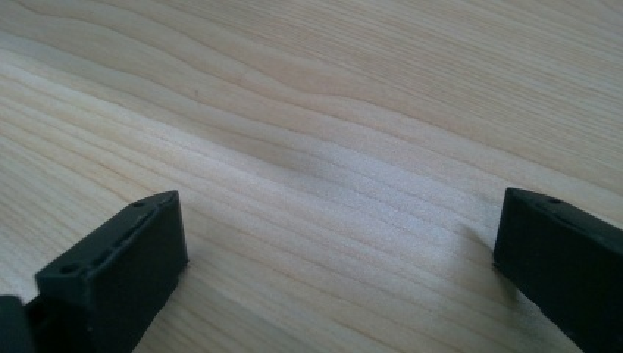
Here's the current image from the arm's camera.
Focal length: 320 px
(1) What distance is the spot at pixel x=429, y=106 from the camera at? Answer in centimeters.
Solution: about 12.1 centimeters
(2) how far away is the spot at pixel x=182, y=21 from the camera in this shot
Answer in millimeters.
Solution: about 144 millimeters
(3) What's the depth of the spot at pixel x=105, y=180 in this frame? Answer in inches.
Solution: about 4.2 inches
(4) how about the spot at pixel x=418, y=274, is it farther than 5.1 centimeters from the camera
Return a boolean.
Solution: true
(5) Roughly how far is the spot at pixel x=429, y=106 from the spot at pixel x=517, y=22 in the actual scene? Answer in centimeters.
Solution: about 6.7 centimeters
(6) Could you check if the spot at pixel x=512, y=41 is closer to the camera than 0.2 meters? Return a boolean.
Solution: true
